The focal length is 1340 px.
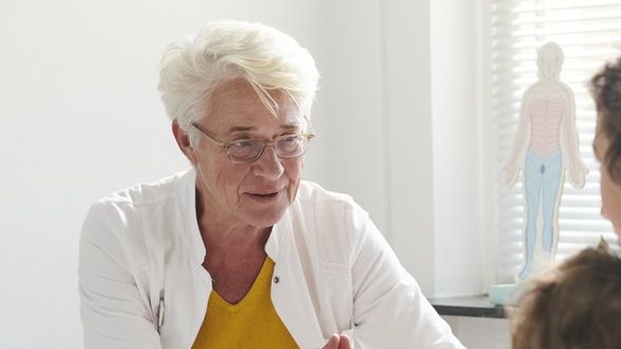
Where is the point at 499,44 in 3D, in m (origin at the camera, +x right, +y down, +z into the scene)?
(0.55, -0.38, 3.88)

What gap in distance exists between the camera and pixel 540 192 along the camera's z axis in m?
3.21

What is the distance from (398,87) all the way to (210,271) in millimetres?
1504

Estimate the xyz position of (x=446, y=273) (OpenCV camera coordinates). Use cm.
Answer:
(39, 28, 381)

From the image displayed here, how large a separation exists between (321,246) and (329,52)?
1.56 meters

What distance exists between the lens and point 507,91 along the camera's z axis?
12.7ft

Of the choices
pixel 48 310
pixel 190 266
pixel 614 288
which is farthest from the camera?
pixel 48 310

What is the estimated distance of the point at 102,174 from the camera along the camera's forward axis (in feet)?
11.1

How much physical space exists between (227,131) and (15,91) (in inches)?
37.6

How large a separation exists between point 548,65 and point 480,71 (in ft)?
2.36

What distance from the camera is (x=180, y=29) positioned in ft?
11.8

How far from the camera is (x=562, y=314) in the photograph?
129cm

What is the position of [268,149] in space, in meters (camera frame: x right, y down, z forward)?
(-0.08, -0.05, 2.41)

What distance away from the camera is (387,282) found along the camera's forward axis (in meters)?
2.52

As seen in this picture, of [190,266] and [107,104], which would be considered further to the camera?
[107,104]

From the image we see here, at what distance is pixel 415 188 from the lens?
3831 millimetres

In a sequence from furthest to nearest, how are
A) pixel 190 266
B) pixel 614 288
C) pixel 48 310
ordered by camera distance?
pixel 48 310 → pixel 190 266 → pixel 614 288

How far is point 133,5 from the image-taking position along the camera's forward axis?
3473mm

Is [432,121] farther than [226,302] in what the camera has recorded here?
Yes

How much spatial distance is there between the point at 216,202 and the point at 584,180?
42.5 inches

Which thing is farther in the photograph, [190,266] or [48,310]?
[48,310]

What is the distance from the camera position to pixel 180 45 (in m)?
2.50

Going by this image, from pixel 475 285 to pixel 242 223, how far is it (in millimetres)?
1582
